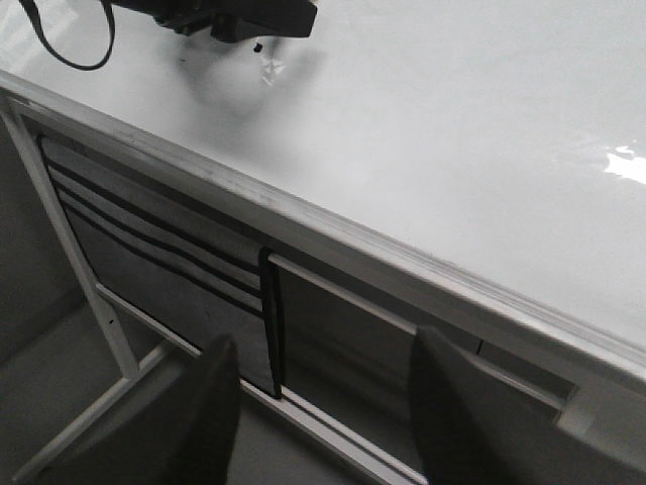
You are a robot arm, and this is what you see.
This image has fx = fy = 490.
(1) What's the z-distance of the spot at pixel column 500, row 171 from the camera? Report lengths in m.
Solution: Around 0.319 m
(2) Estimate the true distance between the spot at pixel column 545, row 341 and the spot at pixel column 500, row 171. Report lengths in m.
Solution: Around 0.111 m
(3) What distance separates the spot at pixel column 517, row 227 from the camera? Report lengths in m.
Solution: Around 0.317 m
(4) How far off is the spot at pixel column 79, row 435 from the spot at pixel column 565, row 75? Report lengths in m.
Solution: Around 1.132 m
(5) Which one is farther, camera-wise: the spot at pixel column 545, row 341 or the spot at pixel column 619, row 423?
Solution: The spot at pixel column 619, row 423
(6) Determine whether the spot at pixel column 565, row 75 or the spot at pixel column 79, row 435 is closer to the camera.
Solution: The spot at pixel column 565, row 75
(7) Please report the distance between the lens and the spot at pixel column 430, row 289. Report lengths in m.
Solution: Around 0.350 m
